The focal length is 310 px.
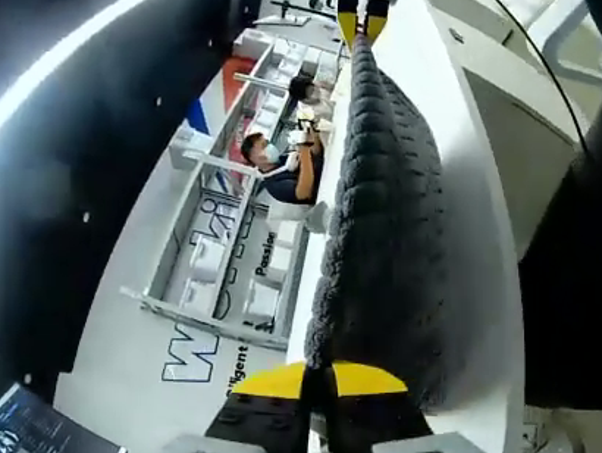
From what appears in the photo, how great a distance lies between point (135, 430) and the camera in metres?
2.032

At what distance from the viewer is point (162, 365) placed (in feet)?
8.079

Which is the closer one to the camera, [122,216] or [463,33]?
[463,33]

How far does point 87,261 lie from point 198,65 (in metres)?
2.974

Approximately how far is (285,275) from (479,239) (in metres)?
2.412

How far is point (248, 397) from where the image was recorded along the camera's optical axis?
0.082 meters

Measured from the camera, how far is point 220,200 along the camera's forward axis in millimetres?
3458

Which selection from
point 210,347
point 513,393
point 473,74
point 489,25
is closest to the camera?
point 513,393

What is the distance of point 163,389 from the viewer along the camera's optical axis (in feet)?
7.702

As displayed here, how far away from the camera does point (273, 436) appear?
6.4cm

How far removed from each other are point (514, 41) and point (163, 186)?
3.553 m

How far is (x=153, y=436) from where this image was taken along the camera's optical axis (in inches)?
80.98

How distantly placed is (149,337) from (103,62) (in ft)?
8.228

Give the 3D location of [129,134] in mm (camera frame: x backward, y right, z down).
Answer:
(-2773, -1799, -930)

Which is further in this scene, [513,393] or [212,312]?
[212,312]

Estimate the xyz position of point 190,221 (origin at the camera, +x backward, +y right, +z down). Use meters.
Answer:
(-3.145, -1.179, -0.050)

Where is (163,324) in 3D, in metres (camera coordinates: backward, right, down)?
(-2.661, -1.326, 0.931)

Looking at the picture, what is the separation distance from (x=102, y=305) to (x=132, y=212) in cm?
108.7

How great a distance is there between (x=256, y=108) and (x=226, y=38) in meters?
1.466

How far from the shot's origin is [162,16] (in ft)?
8.257

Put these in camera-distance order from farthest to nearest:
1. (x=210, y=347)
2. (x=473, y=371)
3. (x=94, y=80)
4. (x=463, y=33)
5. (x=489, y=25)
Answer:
1. (x=210, y=347)
2. (x=94, y=80)
3. (x=489, y=25)
4. (x=463, y=33)
5. (x=473, y=371)

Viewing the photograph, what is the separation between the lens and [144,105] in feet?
9.413

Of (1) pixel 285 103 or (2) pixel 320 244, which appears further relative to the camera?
(1) pixel 285 103
